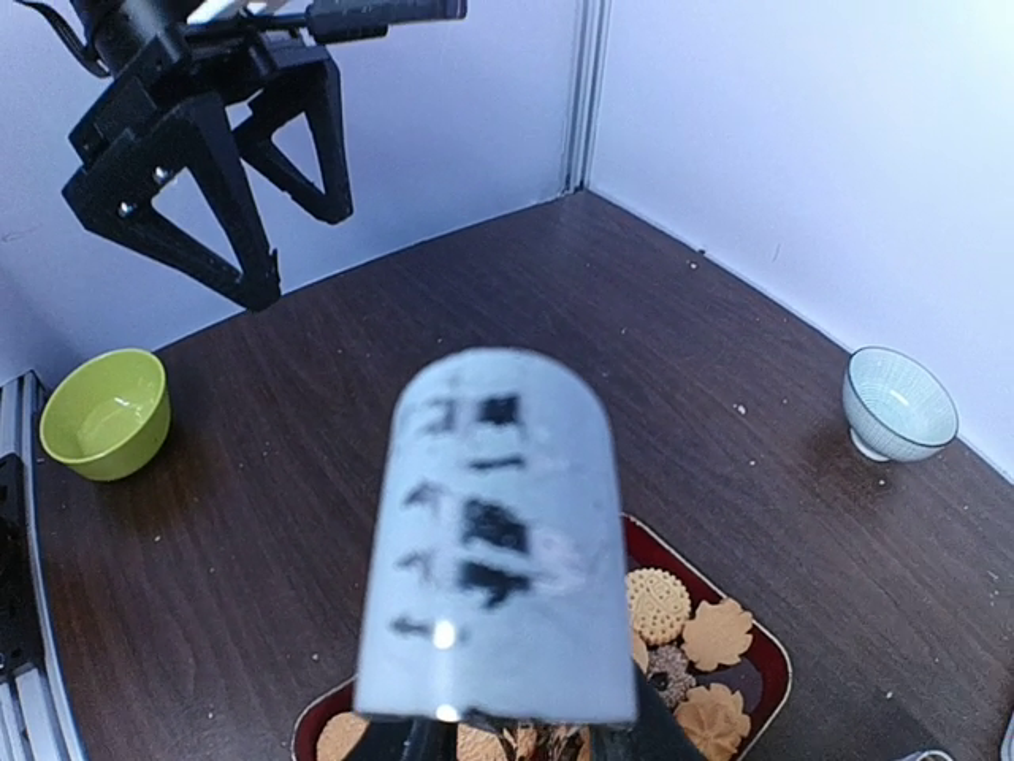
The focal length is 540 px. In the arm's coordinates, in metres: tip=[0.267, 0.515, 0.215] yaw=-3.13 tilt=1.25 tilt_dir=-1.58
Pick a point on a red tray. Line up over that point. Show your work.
Red tray: at (762, 677)
Spot straight below the gripper: below the picture
Error right in the picture ≈ 0.146 m
Error up in the picture ≈ 0.040 m
Picture right, in the arm's axes = (cos(yaw), sin(yaw)) = (cos(-3.13), sin(-3.13)) = (-1.000, -0.012)
Picture up, in the arm's axes = (-sin(yaw), cos(yaw)) = (0.012, -1.000)
Move = error right × picture right + error up × picture up = 0.146 × (-1.000, -0.012) + 0.040 × (0.012, -1.000) = (-0.146, -0.042) m
Goal = tip + move = (0.267, 0.515) + (-0.146, -0.042) = (0.121, 0.473) m
Length of the move = √((-0.146)² + (-0.042)²) = 0.152 m
Lined up to begin with (within 0.02 m)? 0.152 ≥ 0.02, so no
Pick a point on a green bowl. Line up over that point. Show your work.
Green bowl: at (103, 427)
Spot straight below the gripper: below the picture
Error right in the picture ≈ -0.323 m
Error up in the picture ≈ 0.194 m
Picture right, in the arm's axes = (cos(yaw), sin(yaw)) = (cos(-3.13), sin(-3.13)) = (-1.000, -0.012)
Picture up, in the arm's axes = (-sin(yaw), cos(yaw)) = (0.012, -1.000)
Move = error right × picture right + error up × picture up = -0.323 × (-1.000, -0.012) + 0.194 × (0.012, -1.000) = (0.325, -0.190) m
Goal = tip + move = (0.267, 0.515) + (0.325, -0.190) = (0.592, 0.325) m
Length of the move = √(0.325² + (-0.190)²) = 0.376 m
Lined up to begin with (within 0.02 m)? 0.376 ≥ 0.02, so no
